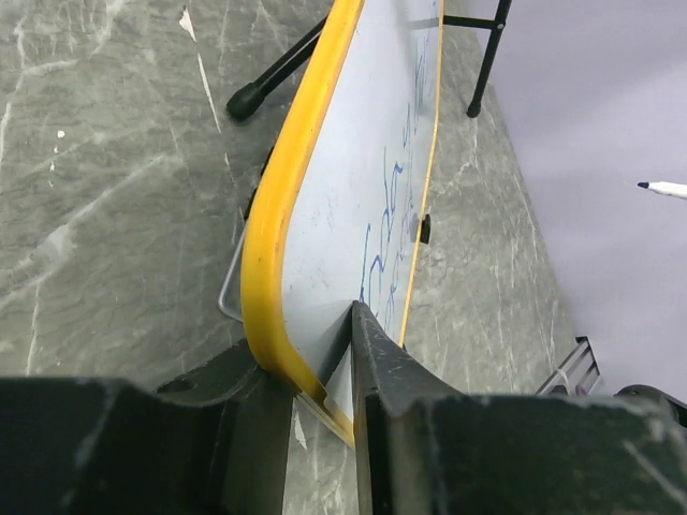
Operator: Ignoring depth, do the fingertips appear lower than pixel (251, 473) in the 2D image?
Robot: Nope.
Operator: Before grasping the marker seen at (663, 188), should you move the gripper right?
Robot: Yep.
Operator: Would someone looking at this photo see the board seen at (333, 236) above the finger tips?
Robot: Yep.
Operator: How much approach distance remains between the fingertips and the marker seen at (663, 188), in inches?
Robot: 5.0in.
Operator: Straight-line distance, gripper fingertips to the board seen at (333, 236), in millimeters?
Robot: 38mm.
